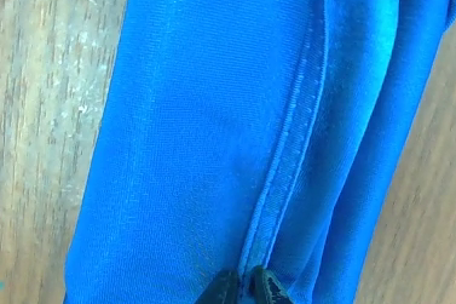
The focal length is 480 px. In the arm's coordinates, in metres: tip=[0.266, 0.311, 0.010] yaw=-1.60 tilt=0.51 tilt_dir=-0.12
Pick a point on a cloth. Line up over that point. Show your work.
Cloth: at (278, 44)
Going straight down, the gripper lands at: (242, 279)
Error right in the image: about 0.010 m
Error up in the image: about 0.068 m
Image right, in the arm's axes = (cos(yaw), sin(yaw)) = (cos(-1.60), sin(-1.60)) = (-0.029, -1.000)
Image up, in the arm's axes = (-sin(yaw), cos(yaw)) = (1.000, -0.029)
Move = error right * image right + error up * image up = 0.010 * (-0.029, -1.000) + 0.068 * (1.000, -0.029) = (0.068, -0.012) m
New position = tip + move = (0.266, 0.311) + (0.068, -0.012) = (0.334, 0.299) m
Length of the move = sqrt(0.068^2 + (-0.012)^2) = 0.069 m
Lined up before moving (within 0.02 m)? 0.069 >= 0.02, so no
